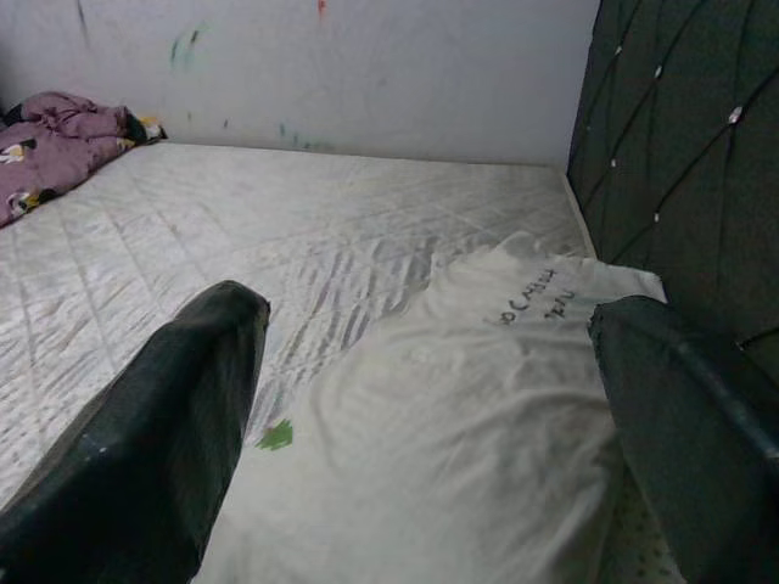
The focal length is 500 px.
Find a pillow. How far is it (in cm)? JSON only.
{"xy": [450, 455], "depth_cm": 41.1}
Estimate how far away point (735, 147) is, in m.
0.510
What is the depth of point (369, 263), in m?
0.958
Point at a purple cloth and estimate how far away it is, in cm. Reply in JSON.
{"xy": [66, 136], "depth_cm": 144.8}
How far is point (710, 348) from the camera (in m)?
0.073
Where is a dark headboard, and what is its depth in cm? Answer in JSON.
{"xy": [674, 161], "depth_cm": 65.2}
